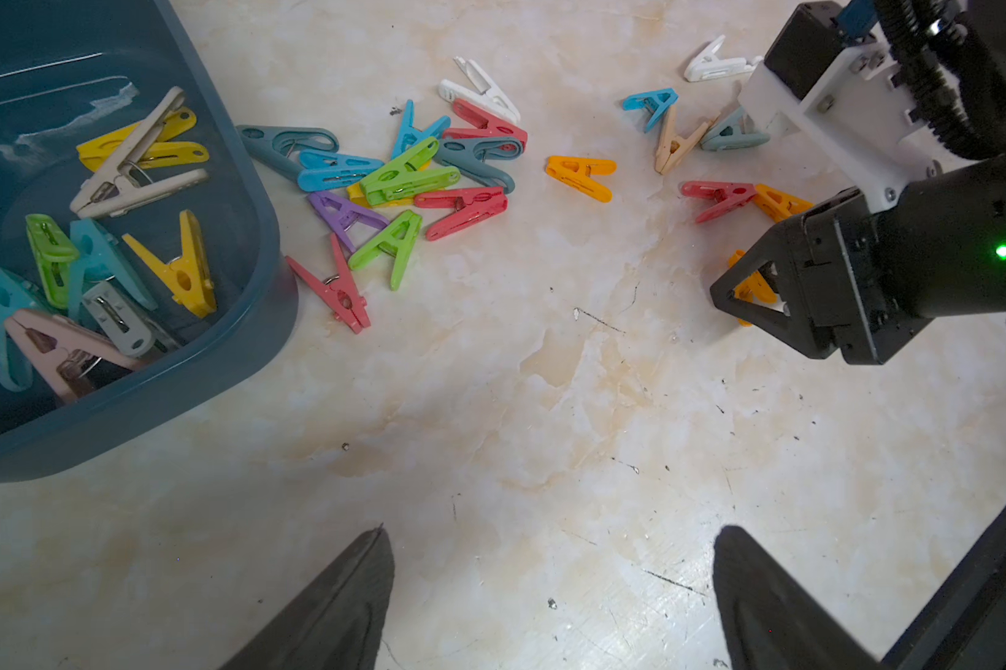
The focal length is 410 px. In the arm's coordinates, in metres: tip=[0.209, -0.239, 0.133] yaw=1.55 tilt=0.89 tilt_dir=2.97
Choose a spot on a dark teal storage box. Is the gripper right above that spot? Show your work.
Dark teal storage box: at (73, 45)
Going straight down, the gripper lands at: (500, 536)
Gap right in the picture ≈ -0.260 m
Gap up in the picture ≈ 0.242 m
Picture right, in the arm's axes = (cos(yaw), sin(yaw)) = (cos(1.55), sin(1.55)) = (0.021, 1.000)
Picture up, in the arm's axes = (-sin(yaw), cos(yaw)) = (-1.000, 0.021)
Move = gap right × picture right + gap up × picture up = -0.260 × (0.021, 1.000) + 0.242 × (-1.000, 0.021) = (-0.247, -0.255) m
Target = tip + move = (0.209, -0.239) + (-0.247, -0.255) = (-0.038, -0.494) m
Distance to move = √((-0.247)² + (-0.255)²) = 0.355 m
Lined up (within 0.02 m)? 0.355 ≥ 0.02, so no
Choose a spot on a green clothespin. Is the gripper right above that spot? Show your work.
Green clothespin: at (397, 236)
Going straight down, the gripper lands at: (500, 536)
Gap right in the picture ≈ -0.070 m
Gap up in the picture ≈ 0.154 m
Picture right, in the arm's axes = (cos(yaw), sin(yaw)) = (cos(1.55), sin(1.55)) = (0.021, 1.000)
Picture up, in the arm's axes = (-sin(yaw), cos(yaw)) = (-1.000, 0.021)
Move = gap right × picture right + gap up × picture up = -0.070 × (0.021, 1.000) + 0.154 × (-1.000, 0.021) = (-0.155, -0.067) m
Target = tip + move = (0.209, -0.239) + (-0.155, -0.067) = (0.054, -0.306) m
Distance to move = √((-0.155)² + (-0.067)²) = 0.169 m
Lined up (within 0.02 m)? 0.169 ≥ 0.02, so no
